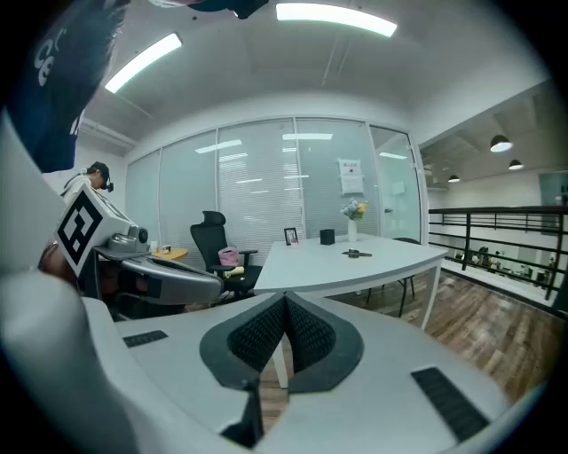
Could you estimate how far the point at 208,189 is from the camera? 1.6 meters.
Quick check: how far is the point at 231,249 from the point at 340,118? 2.3 meters.
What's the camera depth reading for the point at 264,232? 1.6 meters.
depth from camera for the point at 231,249 1.5 meters.
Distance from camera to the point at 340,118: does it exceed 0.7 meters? Yes.
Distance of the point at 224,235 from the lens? 1.5 meters.
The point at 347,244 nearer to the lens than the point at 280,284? No.
